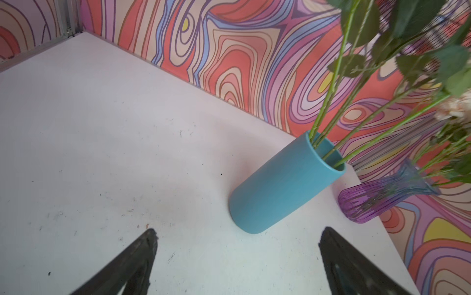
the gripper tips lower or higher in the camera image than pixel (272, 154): lower
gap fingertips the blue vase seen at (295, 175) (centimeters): 15.6
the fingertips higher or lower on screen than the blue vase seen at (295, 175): lower
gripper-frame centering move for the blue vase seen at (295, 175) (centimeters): right: 8.2, then down: 4.9
